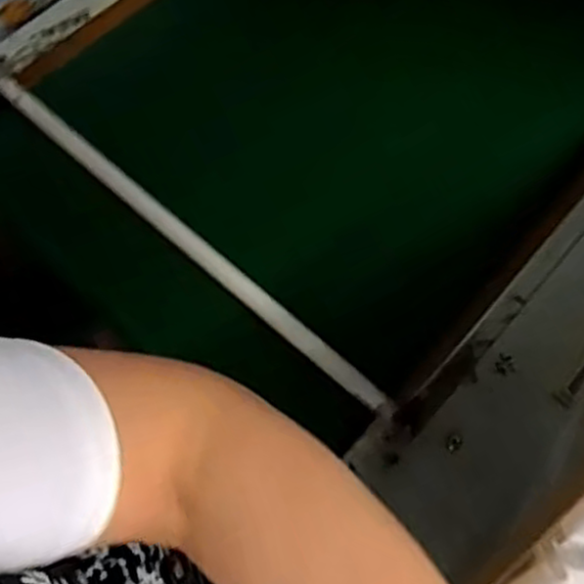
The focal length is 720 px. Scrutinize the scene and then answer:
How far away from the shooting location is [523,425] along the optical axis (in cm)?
64.4

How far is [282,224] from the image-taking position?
1.158 meters

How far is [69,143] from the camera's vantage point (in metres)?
0.802

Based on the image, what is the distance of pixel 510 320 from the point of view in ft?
2.183

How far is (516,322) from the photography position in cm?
66.6

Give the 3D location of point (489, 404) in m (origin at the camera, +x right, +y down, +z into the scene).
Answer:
(0.173, 0.094, 0.644)

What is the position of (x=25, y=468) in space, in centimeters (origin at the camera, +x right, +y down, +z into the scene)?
(-8.0, 5.1, 23.3)

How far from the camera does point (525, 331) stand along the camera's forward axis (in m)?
0.666

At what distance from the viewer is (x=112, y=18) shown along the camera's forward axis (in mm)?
906

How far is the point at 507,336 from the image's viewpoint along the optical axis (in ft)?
2.170

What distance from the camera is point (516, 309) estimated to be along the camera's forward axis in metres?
0.671
